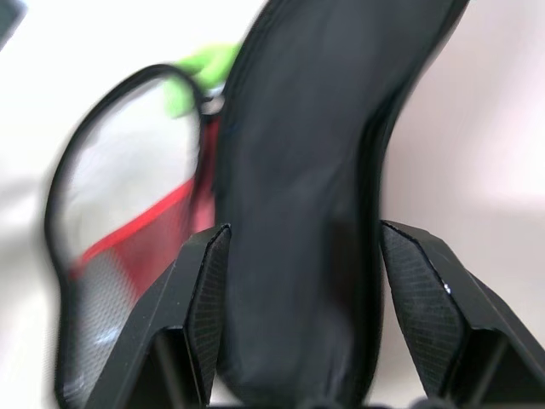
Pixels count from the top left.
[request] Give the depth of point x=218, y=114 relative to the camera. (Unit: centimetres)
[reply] 19 cm
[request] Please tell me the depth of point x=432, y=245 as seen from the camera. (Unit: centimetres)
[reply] 8 cm
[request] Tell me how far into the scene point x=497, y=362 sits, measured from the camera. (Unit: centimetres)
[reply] 6 cm
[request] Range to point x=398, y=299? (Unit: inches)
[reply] 3 in
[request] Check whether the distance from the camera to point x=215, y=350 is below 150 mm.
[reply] Yep
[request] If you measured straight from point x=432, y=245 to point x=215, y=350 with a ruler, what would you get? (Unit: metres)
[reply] 0.06 m
